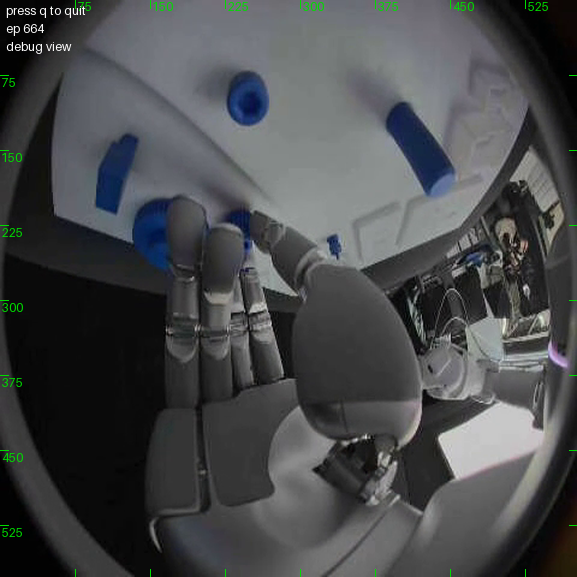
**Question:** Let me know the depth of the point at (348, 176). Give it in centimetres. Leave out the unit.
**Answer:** 9.3

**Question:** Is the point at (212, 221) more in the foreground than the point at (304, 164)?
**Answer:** no

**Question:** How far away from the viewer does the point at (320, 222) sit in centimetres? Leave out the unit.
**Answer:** 14.4

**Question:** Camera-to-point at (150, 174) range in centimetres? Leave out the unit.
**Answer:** 6.5

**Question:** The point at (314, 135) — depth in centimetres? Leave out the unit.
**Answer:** 6.4

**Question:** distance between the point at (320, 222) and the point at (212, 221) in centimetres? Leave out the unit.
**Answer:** 9.5

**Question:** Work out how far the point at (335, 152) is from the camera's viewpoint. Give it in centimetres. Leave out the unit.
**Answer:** 7.4

